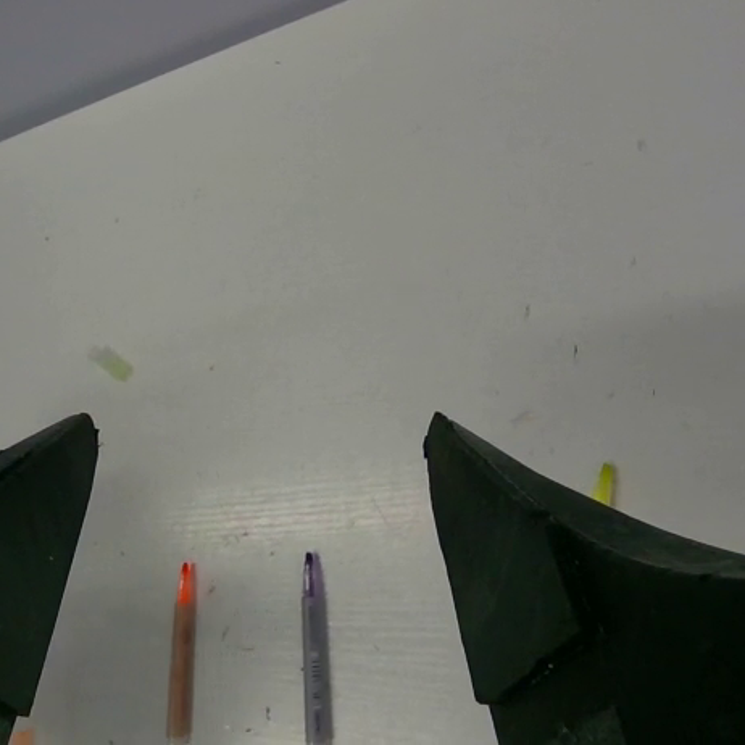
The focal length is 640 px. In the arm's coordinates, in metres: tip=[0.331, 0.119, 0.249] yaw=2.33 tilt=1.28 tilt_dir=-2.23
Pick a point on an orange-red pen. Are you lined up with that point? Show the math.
Orange-red pen: at (183, 640)
Going straight down, the gripper lands at: (473, 527)
Gap right in the image ≈ -0.187 m
Gap up in the image ≈ -0.062 m
Image right, in the arm's axes = (cos(yaw), sin(yaw)) = (cos(2.33), sin(2.33)) = (-0.688, 0.725)
Image up, in the arm's axes = (-sin(yaw), cos(yaw)) = (-0.725, -0.688)
Move = gap right · image right + gap up · image up = -0.187 · (-0.688, 0.725) + (-0.062) · (-0.725, -0.688) = (0.174, -0.093) m
Target = tip + move = (0.331, 0.119) + (0.174, -0.093) = (0.505, 0.026) m
Distance to move = √(0.174² + (-0.093)²) = 0.197 m
Lined up (within 0.02 m)? 0.197 ≥ 0.02, so no
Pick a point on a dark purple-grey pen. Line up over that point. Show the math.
Dark purple-grey pen: at (312, 603)
Going straight down, the gripper lands at: (473, 527)
Gap right in the image ≈ -0.095 m
Gap up in the image ≈ -0.039 m
Image right, in the arm's axes = (cos(yaw), sin(yaw)) = (cos(2.33), sin(2.33)) = (-0.688, 0.725)
Image up, in the arm's axes = (-sin(yaw), cos(yaw)) = (-0.725, -0.688)
Move = gap right · image right + gap up · image up = -0.095 · (-0.688, 0.725) + (-0.039) · (-0.725, -0.688) = (0.094, -0.042) m
Target = tip + move = (0.331, 0.119) + (0.094, -0.042) = (0.425, 0.077) m
Distance to move = √(0.094² + (-0.042)²) = 0.103 m
Already lined up (within 0.02 m)? 0.103 ≥ 0.02, so no
